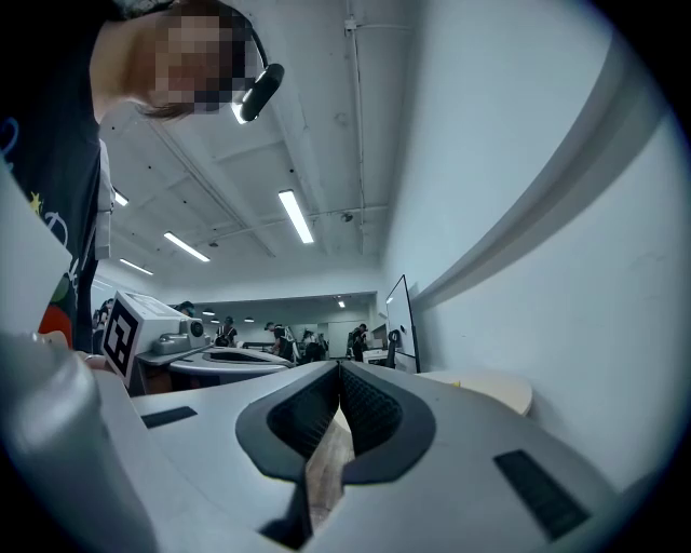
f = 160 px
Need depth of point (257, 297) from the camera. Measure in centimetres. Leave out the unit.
375.7
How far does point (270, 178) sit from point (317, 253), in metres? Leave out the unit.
2.161
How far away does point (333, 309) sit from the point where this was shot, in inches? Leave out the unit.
192.5
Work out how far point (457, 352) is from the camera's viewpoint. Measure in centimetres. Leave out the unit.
117.5
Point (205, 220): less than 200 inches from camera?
Yes
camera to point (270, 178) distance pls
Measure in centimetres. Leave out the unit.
217.2
